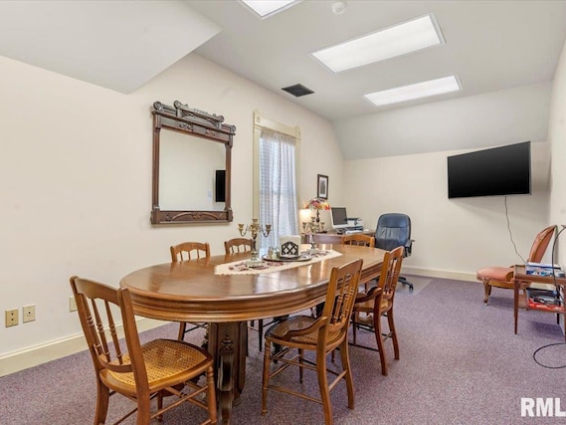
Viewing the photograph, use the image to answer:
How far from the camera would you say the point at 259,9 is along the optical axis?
8.61 feet

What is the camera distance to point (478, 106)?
14.9 feet

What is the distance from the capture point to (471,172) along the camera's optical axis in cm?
478

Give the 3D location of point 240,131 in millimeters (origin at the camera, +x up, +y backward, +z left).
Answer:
(992, -3921, 527)

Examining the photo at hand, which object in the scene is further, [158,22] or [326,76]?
[326,76]

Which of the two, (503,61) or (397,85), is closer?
(503,61)

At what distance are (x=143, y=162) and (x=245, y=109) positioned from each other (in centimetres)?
156

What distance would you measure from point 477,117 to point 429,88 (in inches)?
40.2

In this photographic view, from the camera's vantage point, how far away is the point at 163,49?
8.70ft

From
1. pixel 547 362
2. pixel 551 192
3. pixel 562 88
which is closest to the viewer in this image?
pixel 547 362

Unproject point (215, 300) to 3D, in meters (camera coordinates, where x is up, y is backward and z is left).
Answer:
(-0.36, -1.32, 0.28)

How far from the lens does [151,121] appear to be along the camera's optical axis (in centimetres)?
300

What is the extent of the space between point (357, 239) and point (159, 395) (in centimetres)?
241

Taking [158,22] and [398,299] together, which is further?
[398,299]

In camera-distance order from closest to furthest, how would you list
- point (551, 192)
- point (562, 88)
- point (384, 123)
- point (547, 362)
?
point (547, 362) → point (562, 88) → point (551, 192) → point (384, 123)

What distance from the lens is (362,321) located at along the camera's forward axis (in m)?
2.37

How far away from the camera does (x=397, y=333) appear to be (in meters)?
2.90

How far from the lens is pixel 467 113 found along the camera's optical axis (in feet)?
15.4

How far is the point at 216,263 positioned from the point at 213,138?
5.96ft

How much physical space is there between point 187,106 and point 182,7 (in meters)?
0.92

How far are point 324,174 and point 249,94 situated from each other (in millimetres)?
2156

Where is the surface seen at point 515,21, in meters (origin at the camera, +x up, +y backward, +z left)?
(1.66, -2.76, -2.02)

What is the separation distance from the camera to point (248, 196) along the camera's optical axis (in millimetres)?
4036
